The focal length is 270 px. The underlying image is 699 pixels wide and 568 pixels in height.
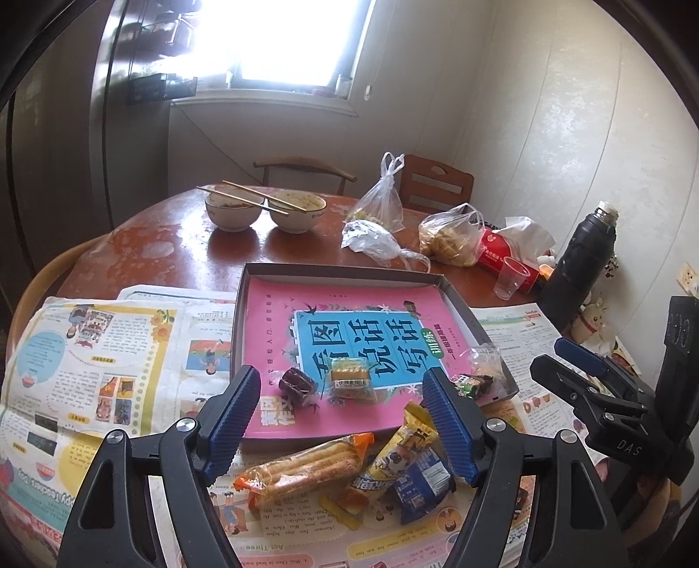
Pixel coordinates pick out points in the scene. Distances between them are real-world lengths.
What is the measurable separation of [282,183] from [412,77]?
0.87 meters

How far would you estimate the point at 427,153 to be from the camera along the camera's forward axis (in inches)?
50.66

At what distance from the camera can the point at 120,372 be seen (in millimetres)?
199

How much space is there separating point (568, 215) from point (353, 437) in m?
1.08

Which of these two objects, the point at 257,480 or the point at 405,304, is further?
the point at 405,304

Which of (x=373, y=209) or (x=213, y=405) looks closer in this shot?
(x=213, y=405)

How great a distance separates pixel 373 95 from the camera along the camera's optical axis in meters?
1.02

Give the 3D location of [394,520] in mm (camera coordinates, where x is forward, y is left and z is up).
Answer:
(167, -42, -185)

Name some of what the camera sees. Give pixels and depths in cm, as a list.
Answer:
- yellow cake (351,377): 23.7 cm
- yellow packet (409,441): 17.0 cm
- orange packet (306,470): 15.7 cm
- blue packet (426,485): 17.7 cm
- dark round snack (297,381): 22.1 cm
- shallow grey tray (456,300): 38.2 cm

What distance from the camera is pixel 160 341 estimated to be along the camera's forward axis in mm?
248

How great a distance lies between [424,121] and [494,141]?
38.2 cm

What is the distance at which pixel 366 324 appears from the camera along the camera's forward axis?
0.33 m

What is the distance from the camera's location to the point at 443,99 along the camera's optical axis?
1074 mm

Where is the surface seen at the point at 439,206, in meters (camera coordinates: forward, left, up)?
(1.295, -0.496, 0.483)

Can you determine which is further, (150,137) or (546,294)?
(150,137)

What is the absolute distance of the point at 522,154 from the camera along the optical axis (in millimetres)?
877

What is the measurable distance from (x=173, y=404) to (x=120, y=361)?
85 mm

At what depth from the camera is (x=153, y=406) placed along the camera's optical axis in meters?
0.19
